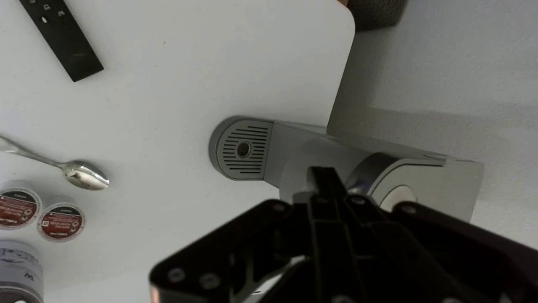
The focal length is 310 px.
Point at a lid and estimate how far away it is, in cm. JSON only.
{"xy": [62, 219], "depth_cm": 35.4}
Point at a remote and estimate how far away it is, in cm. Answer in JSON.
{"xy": [49, 13], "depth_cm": 33.3}
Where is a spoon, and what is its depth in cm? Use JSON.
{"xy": [85, 176], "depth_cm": 38.2}
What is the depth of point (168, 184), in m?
0.475
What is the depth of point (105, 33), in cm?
37.8
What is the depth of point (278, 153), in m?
0.521
